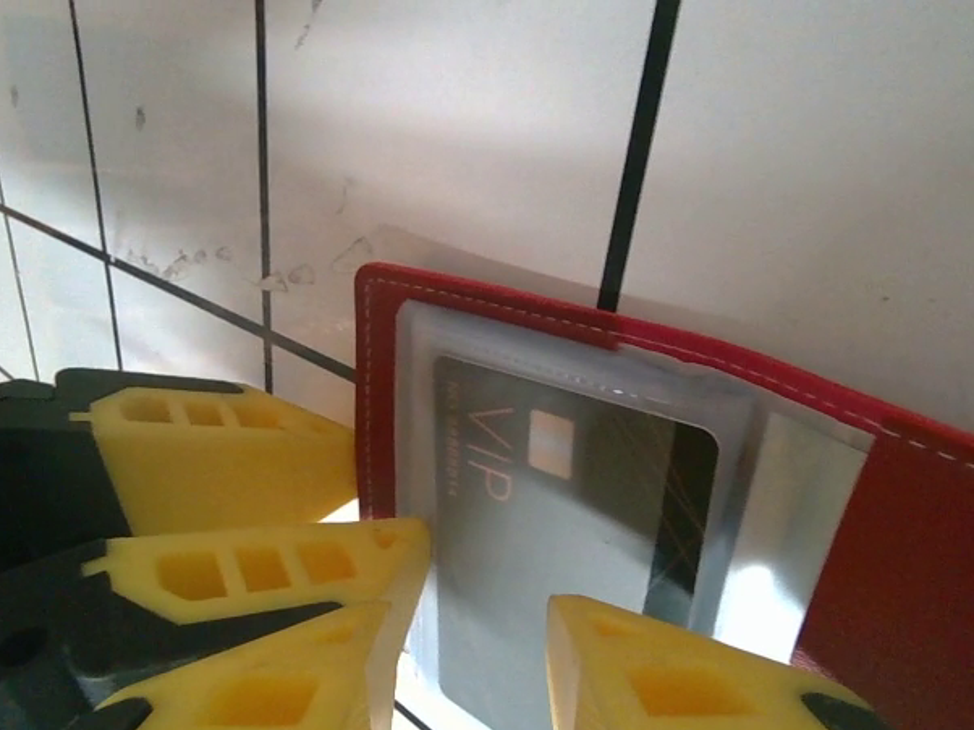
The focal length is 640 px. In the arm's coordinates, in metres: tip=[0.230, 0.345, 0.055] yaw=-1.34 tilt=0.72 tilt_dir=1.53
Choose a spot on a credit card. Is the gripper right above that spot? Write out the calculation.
Credit card: pixel (586, 502)
Spot straight below the gripper: (574, 550)
Gap right in the picture ≈ 0.003 m
Gap up in the picture ≈ 0.011 m
Picture right, in the arm's axes = (cos(yaw), sin(yaw)) = (cos(-1.34), sin(-1.34)) = (0.229, -0.973)
Picture up, in the arm's axes = (-sin(yaw), cos(yaw)) = (0.973, 0.229)
Move = gap right * picture right + gap up * picture up = 0.003 * (0.229, -0.973) + 0.011 * (0.973, 0.229) = (0.011, 0.000) m
Goal = tip + move = (0.230, 0.345) + (0.011, 0.000) = (0.241, 0.345) m
Distance to move = sqrt(0.011^2 + 0.000^2) = 0.011 m
Lined up (within 0.02 m)? 0.011 < 0.02, so yes
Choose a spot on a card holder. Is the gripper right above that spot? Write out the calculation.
Card holder: pixel (379, 373)
Spot straight below the gripper: (574, 550)
Gap right in the picture ≈ -0.051 m
Gap up in the picture ≈ 0.025 m
Picture right, in the arm's axes = (cos(yaw), sin(yaw)) = (cos(-1.34), sin(-1.34)) = (0.229, -0.973)
Picture up, in the arm's axes = (-sin(yaw), cos(yaw)) = (0.973, 0.229)
Move = gap right * picture right + gap up * picture up = -0.051 * (0.229, -0.973) + 0.025 * (0.973, 0.229) = (0.013, 0.055) m
Goal = tip + move = (0.230, 0.345) + (0.013, 0.055) = (0.243, 0.400) m
Distance to move = sqrt(0.013^2 + 0.055^2) = 0.057 m
Lined up (within 0.02 m)? 0.057 >= 0.02, so no
